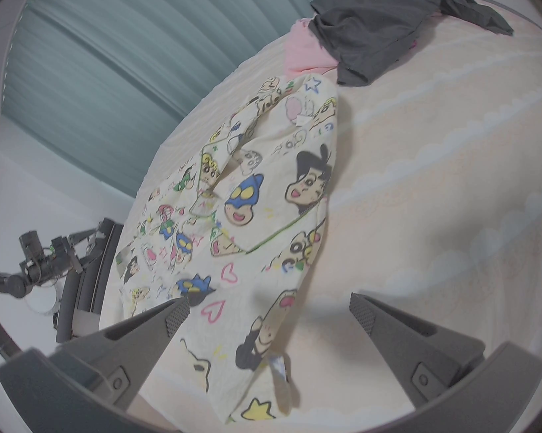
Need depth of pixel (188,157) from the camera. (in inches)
17.3 inches.
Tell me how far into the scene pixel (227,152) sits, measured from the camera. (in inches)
8.8 inches.
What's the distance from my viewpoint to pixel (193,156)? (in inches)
15.2 inches.
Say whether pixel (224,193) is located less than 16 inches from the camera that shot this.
Yep.
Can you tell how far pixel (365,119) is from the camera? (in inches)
5.7 inches.
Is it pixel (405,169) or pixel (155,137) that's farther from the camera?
Pixel (155,137).
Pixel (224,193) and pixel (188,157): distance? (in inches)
11.8 inches.
